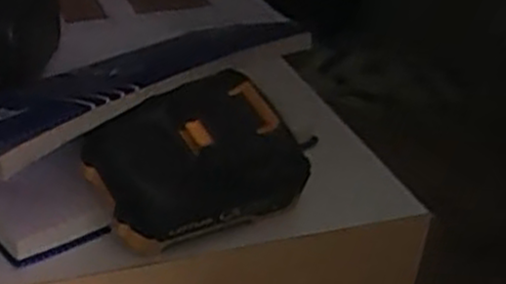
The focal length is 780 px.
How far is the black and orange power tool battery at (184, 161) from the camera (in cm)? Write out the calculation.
Endpoints: (112, 208), (315, 138)
Physical size ≈ 11.2 cm
Size in the image = √((315 - 112)² + (208 - 138)²) = 215 px
Distance from the camera = focal length · physical size / size in the image = 780 · 11.2 / 215 = 40.6 cm
